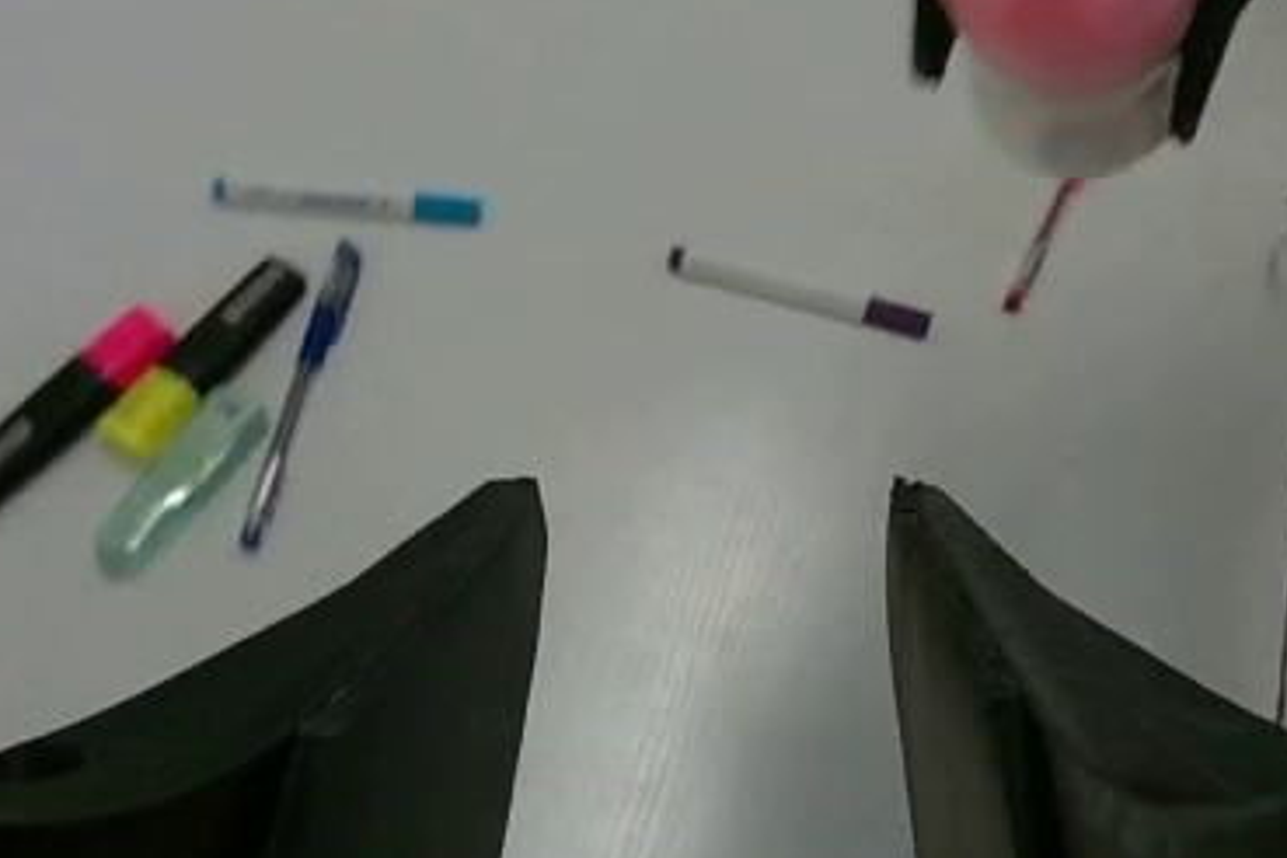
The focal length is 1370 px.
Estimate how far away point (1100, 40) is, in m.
0.207
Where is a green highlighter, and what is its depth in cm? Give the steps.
Location: (228, 430)
Edge pixels: (105, 572), (249, 402)
Size in the image = sqrt((249 - 105)^2 + (572 - 402)^2) = 223 px
Physical size: about 8.4 cm
Distance from the camera = focal length * physical size / size in the image = 1370 * 8.4 / 223 = 51.6 cm
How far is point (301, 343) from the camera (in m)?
0.586
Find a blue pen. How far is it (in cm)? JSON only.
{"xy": [326, 319], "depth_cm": 59.2}
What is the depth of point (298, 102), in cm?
66.5
